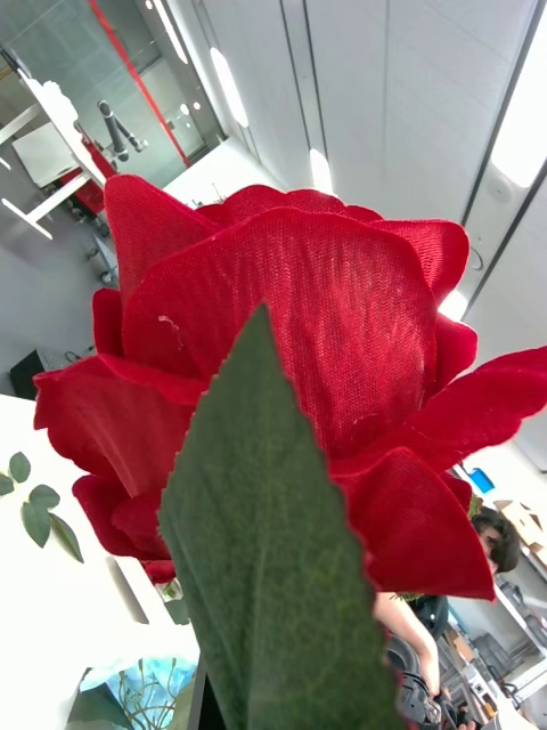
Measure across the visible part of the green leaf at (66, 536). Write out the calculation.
Actual size: about 6.8 cm
Edges: (51, 513), (82, 558)
Size in the image = sqrt((82 - 51)^2 + (558 - 513)^2) = 55 px
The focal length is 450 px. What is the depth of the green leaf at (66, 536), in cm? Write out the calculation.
Distance from the camera = focal length * actual size / size in the image = 450 * 6.8 / 55 = 55.6 cm
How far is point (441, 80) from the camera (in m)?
2.72
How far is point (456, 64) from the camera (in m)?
2.55
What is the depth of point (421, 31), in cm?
262.1
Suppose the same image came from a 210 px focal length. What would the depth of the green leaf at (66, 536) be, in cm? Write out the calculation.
Distance from the camera = focal length * actual size / size in the image = 210 * 6.8 / 55 = 26.0 cm
